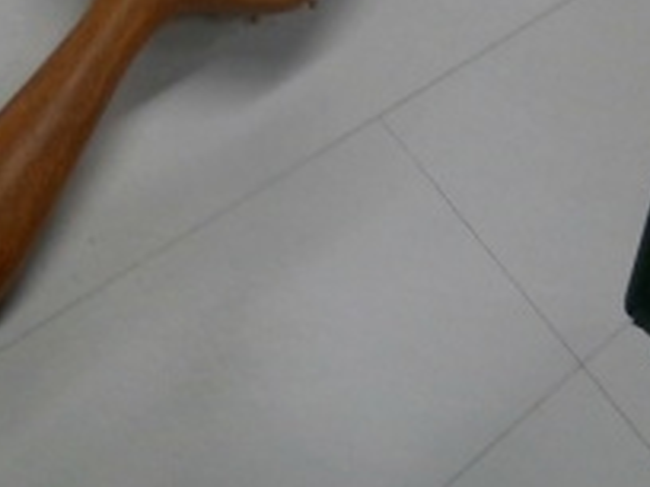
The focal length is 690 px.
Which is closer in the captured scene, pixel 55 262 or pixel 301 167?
pixel 55 262

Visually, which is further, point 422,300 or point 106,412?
point 422,300

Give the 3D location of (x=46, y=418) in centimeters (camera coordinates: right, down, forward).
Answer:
(-6.8, 4.3, 16.1)

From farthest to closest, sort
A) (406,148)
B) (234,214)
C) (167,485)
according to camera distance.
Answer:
1. (406,148)
2. (234,214)
3. (167,485)

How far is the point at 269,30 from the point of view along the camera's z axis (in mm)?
215

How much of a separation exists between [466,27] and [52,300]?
0.16 m

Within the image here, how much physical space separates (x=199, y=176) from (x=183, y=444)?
73 millimetres

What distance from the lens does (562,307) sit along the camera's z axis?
0.21m

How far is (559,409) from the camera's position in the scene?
19.8cm

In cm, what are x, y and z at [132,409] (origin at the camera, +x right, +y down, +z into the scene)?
(-4.8, 4.1, 16.8)

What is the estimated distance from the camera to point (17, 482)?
155 millimetres

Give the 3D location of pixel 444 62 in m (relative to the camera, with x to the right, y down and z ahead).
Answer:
(0.038, -0.058, 0.228)

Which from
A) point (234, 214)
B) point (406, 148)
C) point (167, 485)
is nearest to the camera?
point (167, 485)

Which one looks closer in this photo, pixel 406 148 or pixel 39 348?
pixel 39 348

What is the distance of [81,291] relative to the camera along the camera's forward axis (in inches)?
6.84

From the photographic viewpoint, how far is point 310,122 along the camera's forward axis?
20.8cm

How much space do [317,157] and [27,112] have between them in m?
0.08

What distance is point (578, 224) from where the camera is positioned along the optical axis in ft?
0.72

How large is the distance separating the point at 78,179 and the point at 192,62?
51 mm

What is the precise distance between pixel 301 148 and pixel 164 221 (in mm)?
47

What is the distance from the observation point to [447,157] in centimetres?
21.6

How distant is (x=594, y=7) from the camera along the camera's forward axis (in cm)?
25.2

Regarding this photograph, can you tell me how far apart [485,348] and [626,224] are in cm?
6.5
